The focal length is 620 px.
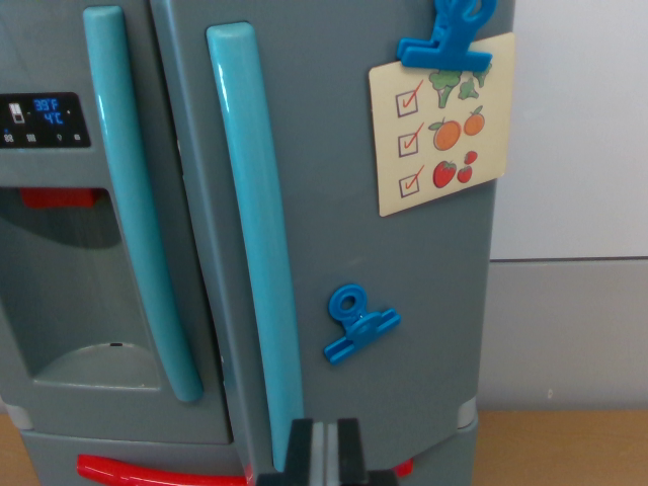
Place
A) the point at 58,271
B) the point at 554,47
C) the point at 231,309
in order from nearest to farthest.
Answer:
the point at 231,309
the point at 58,271
the point at 554,47

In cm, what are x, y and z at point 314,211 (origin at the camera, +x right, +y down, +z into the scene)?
(-0.7, -1.8, 29.1)

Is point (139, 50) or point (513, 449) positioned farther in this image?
point (513, 449)

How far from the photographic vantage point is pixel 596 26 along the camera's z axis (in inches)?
19.99

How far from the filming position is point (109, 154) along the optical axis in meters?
0.318

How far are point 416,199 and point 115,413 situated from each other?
261mm

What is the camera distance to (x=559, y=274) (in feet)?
2.018

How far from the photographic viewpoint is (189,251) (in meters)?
0.353

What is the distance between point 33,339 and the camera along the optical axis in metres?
0.425

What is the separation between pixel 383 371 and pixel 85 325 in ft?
0.725

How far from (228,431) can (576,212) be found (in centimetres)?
37.9

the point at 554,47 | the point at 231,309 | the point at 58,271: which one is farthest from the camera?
the point at 554,47

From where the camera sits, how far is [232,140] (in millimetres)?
249

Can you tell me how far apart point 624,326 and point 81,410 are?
51.5 centimetres

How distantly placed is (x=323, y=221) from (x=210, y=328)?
0.408 feet

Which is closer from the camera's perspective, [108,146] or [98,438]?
[108,146]

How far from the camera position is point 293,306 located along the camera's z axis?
0.289 meters

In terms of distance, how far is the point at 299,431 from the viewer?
14.9 centimetres

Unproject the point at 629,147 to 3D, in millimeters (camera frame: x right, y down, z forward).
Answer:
(266, -90, 553)

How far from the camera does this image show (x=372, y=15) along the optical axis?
26.5cm

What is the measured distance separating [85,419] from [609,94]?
48.9cm

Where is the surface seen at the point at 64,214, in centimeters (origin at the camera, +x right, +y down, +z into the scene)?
(-16.9, -2.2, 39.8)

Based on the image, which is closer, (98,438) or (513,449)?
(98,438)
